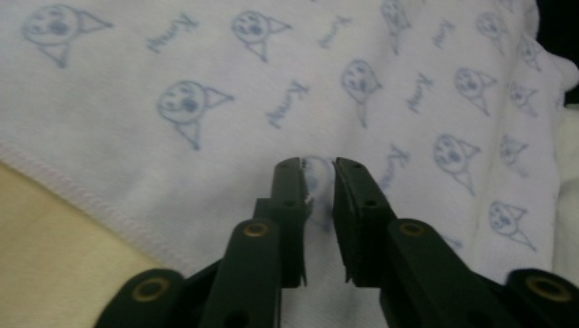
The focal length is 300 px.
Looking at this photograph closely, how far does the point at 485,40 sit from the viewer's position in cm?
20.6

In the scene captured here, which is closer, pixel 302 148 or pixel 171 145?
pixel 171 145

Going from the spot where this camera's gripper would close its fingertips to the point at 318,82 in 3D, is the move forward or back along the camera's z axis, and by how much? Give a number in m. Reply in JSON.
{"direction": "forward", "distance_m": 0.037}

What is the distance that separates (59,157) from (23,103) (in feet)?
0.074

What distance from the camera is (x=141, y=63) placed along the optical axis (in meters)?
0.119

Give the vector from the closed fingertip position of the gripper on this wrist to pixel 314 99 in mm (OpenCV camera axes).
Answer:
(2, -39, 29)

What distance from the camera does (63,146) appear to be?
0.095 metres

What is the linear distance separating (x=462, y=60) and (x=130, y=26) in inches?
7.72

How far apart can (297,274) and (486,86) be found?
189 millimetres

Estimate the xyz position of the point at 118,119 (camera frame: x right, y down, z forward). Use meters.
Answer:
(-0.060, -0.016, 0.104)

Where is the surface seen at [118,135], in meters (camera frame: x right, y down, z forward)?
(-0.058, -0.010, 0.100)

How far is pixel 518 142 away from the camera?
0.183 meters

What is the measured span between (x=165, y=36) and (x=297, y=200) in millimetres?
101

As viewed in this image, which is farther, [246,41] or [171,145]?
[246,41]

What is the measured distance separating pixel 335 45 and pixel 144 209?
0.131 metres

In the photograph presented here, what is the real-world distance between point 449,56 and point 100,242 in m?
0.217

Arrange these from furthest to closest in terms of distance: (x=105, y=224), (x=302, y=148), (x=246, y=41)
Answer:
(x=246, y=41)
(x=302, y=148)
(x=105, y=224)

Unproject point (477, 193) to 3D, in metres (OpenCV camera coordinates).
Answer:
(0.099, 0.015, 0.155)

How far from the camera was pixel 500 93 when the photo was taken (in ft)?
0.631

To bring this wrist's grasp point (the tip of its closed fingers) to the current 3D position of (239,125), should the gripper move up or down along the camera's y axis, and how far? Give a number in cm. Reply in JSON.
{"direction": "up", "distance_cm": 2.3}

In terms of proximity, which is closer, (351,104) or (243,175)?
(243,175)

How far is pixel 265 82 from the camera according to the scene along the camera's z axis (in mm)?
138

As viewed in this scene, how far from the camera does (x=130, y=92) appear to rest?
0.364ft

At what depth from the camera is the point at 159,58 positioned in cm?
12.3

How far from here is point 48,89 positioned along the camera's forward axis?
9.9 centimetres

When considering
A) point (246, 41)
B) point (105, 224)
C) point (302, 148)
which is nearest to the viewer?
point (105, 224)

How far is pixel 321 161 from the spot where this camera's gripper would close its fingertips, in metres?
0.016
